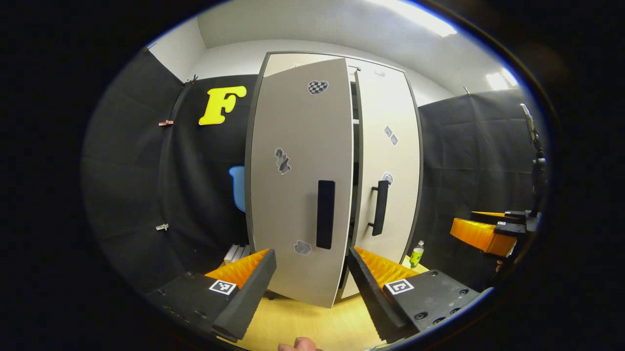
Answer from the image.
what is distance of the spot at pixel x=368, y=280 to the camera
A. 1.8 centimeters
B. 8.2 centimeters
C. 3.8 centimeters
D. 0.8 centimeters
B
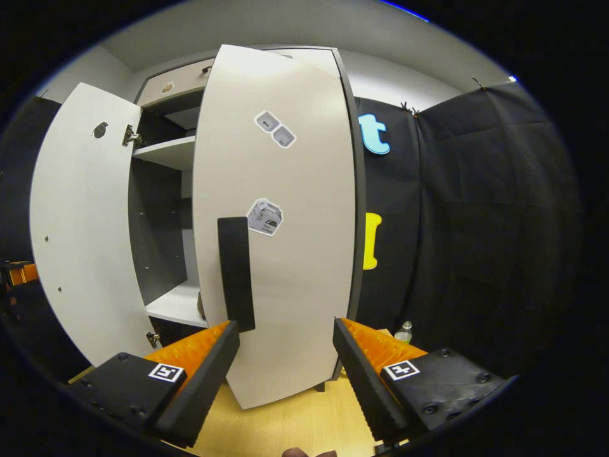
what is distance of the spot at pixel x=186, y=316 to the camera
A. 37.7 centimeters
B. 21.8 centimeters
A
